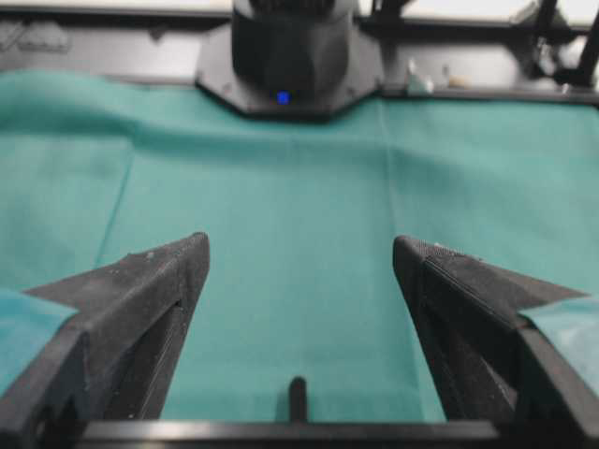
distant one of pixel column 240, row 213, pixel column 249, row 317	pixel column 240, row 213
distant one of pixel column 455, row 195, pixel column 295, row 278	pixel column 455, row 195
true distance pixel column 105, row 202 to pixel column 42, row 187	6 cm
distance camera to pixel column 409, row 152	59 cm
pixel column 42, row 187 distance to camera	53 cm
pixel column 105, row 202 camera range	52 cm
